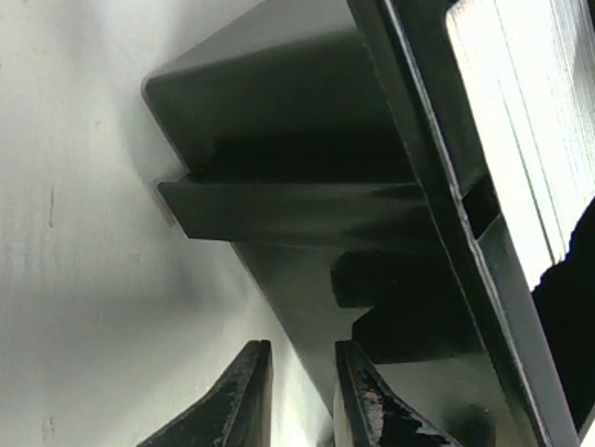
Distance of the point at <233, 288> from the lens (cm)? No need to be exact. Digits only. 16
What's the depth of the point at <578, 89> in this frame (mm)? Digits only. 114
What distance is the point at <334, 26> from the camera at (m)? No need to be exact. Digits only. 0.10
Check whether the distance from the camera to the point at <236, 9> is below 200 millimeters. Yes.
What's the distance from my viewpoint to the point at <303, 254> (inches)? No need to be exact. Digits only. 5
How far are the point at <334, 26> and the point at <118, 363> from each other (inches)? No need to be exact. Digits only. 3
